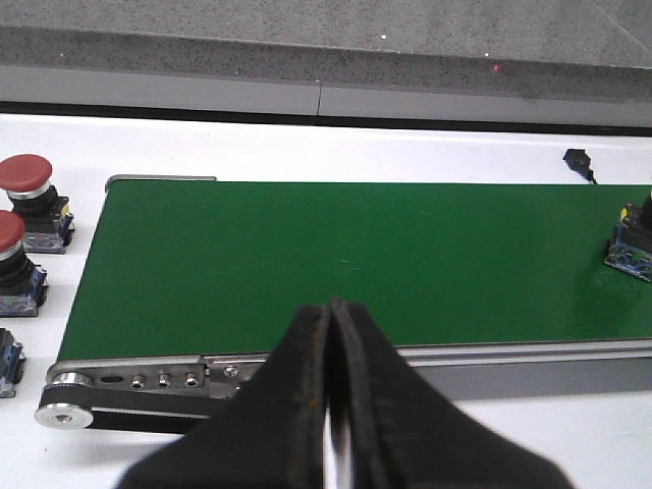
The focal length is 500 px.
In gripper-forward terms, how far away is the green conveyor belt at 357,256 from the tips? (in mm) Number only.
220
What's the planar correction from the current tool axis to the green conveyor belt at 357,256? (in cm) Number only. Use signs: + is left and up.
(-2.4, -7.1)
